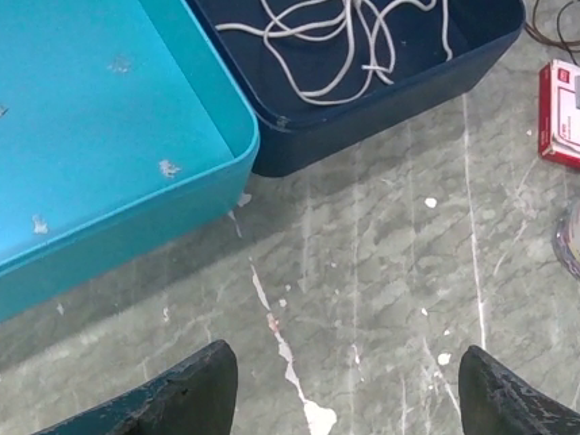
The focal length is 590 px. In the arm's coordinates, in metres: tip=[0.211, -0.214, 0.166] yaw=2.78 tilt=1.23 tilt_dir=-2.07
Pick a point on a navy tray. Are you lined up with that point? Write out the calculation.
Navy tray: pixel (306, 131)
Where the gripper would land, going straight down: (244, 409)
Gap right in the image ≈ 0.010 m
Gap up in the image ≈ 0.128 m
Image right, in the arm's axes = (cos(yaw), sin(yaw)) = (cos(2.78), sin(2.78)) = (-0.935, 0.354)
Image up, in the arm's axes = (-sin(yaw), cos(yaw)) = (-0.354, -0.935)
Move = gap right · image right + gap up · image up = 0.010 · (-0.935, 0.354) + 0.128 · (-0.354, -0.935) = (-0.055, -0.116) m
Goal = tip + move = (0.211, -0.214) + (-0.055, -0.116) = (0.156, -0.330) m
Distance to move = √((-0.055)² + (-0.116)²) = 0.128 m
Lined up (within 0.02 m)? 0.128 ≥ 0.02, so no
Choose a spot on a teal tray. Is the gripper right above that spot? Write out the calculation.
Teal tray: pixel (27, 122)
Where the gripper would land, going straight down: (244, 409)
Gap right in the image ≈ -0.119 m
Gap up in the image ≈ 0.133 m
Image right, in the arm's axes = (cos(yaw), sin(yaw)) = (cos(2.78), sin(2.78)) = (-0.935, 0.354)
Image up, in the arm's axes = (-sin(yaw), cos(yaw)) = (-0.354, -0.935)
Move = gap right · image right + gap up · image up = -0.119 · (-0.935, 0.354) + 0.133 · (-0.354, -0.935) = (0.064, -0.166) m
Goal = tip + move = (0.211, -0.214) + (0.064, -0.166) = (0.275, -0.380) m
Distance to move = √(0.064² + (-0.166)²) = 0.178 m
Lined up (within 0.02 m)? 0.178 ≥ 0.02, so no
